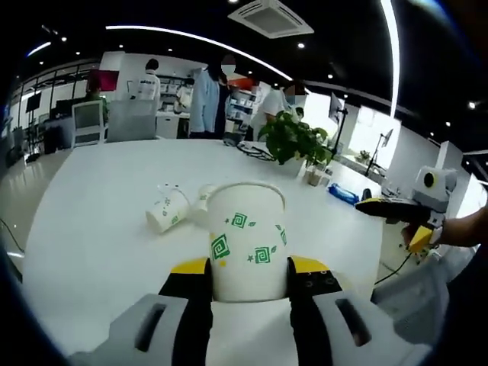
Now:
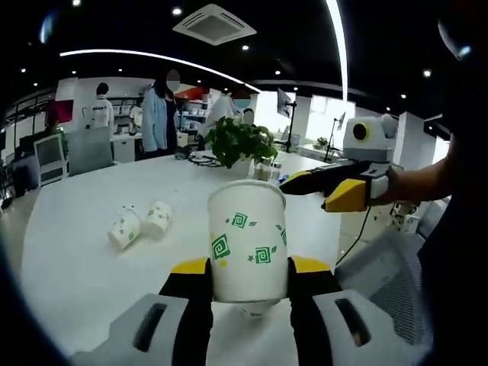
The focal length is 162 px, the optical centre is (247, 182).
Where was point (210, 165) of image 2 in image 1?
[260, 158]
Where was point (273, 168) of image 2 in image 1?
[324, 174]
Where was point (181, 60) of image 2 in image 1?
[234, 48]
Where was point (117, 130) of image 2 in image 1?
[161, 107]
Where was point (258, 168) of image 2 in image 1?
[309, 171]
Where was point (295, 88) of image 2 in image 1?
[345, 96]
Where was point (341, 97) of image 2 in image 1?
[388, 113]
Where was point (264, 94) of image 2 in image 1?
[314, 96]
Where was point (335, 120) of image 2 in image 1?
[381, 135]
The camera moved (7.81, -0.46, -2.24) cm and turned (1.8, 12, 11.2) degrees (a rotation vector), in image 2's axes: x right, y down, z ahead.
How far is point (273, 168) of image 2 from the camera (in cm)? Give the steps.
Match in image 1: (324, 174)
Lens distortion: too large to triangulate
Depth by eye ≈ 87.3 cm
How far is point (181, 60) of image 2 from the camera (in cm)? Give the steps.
Match in image 1: (234, 48)
Lens distortion: too large to triangulate
Depth by eye ≈ 288.8 cm
